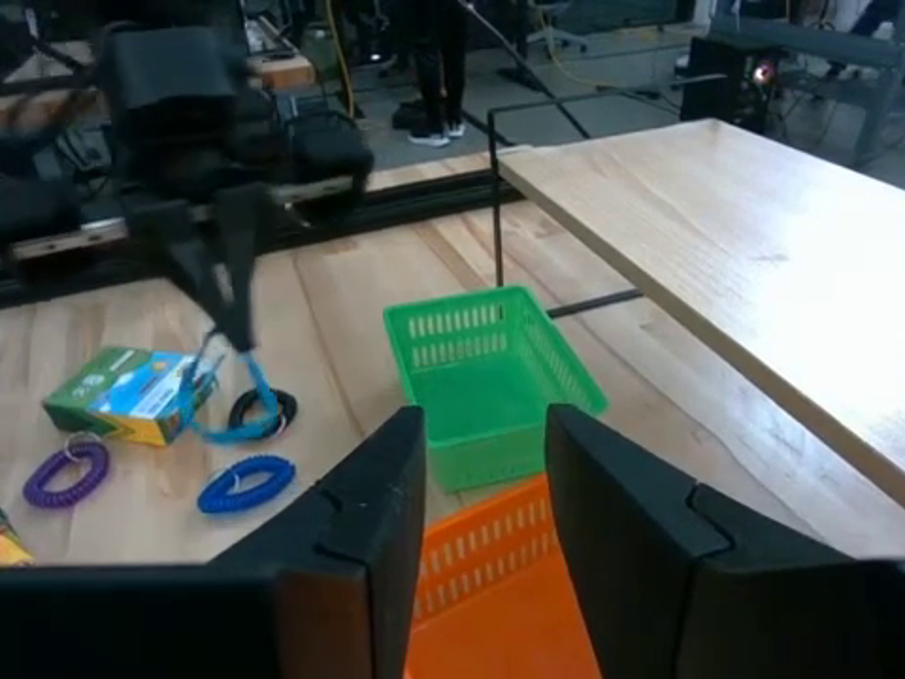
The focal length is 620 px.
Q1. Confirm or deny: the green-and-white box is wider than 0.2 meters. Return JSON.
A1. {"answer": false}

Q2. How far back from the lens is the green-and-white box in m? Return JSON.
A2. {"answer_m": 0.439}

